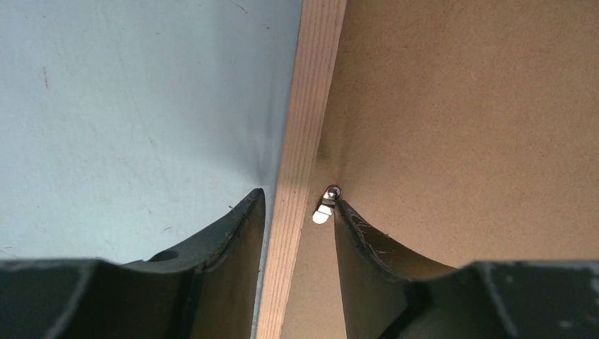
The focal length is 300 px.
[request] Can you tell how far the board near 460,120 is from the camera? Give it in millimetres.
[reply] 135
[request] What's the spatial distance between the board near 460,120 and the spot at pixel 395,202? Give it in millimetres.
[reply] 49
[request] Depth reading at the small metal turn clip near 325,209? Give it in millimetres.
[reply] 156
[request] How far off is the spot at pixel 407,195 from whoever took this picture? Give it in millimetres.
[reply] 153
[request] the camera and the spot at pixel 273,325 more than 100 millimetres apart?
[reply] Yes.
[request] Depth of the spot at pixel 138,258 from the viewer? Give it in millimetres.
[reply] 180
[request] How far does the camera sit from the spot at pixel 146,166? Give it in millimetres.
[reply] 152
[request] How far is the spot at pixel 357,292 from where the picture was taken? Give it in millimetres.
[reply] 76
